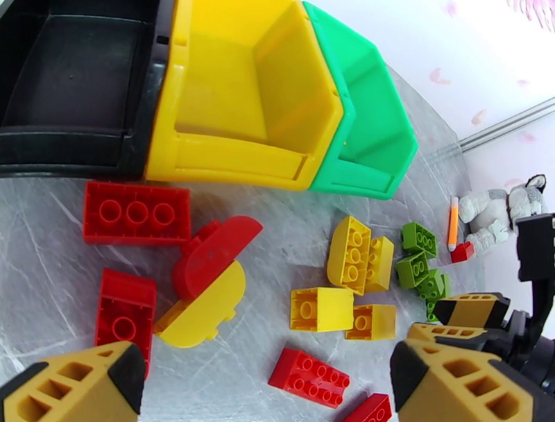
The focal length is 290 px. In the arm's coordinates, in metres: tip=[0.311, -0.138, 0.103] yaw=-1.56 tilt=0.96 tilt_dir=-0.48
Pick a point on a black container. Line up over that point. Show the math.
Black container: at (83, 63)
Going straight down, the gripper lands at: (203, 341)
Gap right in the image ≈ -0.113 m
Gap up in the image ≈ 0.180 m
Image right, in the arm's axes = (cos(yaw), sin(yaw)) = (cos(-1.56), sin(-1.56)) = (0.011, -1.000)
Image up, in the arm's axes = (-sin(yaw), cos(yaw)) = (1.000, 0.011)
Move = gap right * image right + gap up * image up = -0.113 * (0.011, -1.000) + 0.180 * (1.000, 0.011) = (0.179, 0.115) m
New position = tip + move = (0.311, -0.138) + (0.179, 0.115) = (0.490, -0.023) m
Length of the move = sqrt(0.179^2 + 0.115^2) = 0.213 m
Lined up to begin with (within 0.02 m)? 0.213 >= 0.02, so no
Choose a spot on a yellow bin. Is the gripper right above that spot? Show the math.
Yellow bin: at (249, 113)
Going straight down, the gripper lands at: (203, 341)
Gap right in the image ≈ 0.038 m
Gap up in the image ≈ 0.179 m
Image right, in the arm's axes = (cos(yaw), sin(yaw)) = (cos(-1.56), sin(-1.56)) = (0.011, -1.000)
Image up, in the arm's axes = (-sin(yaw), cos(yaw)) = (1.000, 0.011)
Move = gap right * image right + gap up * image up = 0.038 * (0.011, -1.000) + 0.179 * (1.000, 0.011) = (0.179, -0.036) m
New position = tip + move = (0.311, -0.138) + (0.179, -0.036) = (0.490, -0.174) m
Length of the move = sqrt(0.179^2 + (-0.036)^2) = 0.183 m
Lined up (within 0.02 m)? 0.183 >= 0.02, so no
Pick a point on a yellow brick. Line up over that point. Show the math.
Yellow brick: at (320, 309)
Going straight down, the gripper lands at: (203, 341)
Gap right in the image ≈ 0.084 m
Gap up in the image ≈ 0.018 m
Image right, in the arm's axes = (cos(yaw), sin(yaw)) = (cos(-1.56), sin(-1.56)) = (0.011, -1.000)
Image up, in the arm's axes = (-sin(yaw), cos(yaw)) = (1.000, 0.011)
Move = gap right * image right + gap up * image up = 0.084 * (0.011, -1.000) + 0.018 * (1.000, 0.011) = (0.019, -0.084) m
New position = tip + move = (0.311, -0.138) + (0.019, -0.084) = (0.330, -0.222) m
Length of the move = sqrt(0.019^2 + (-0.084)^2) = 0.086 m
Lined up to begin with (within 0.02 m)? 0.086 >= 0.02, so no
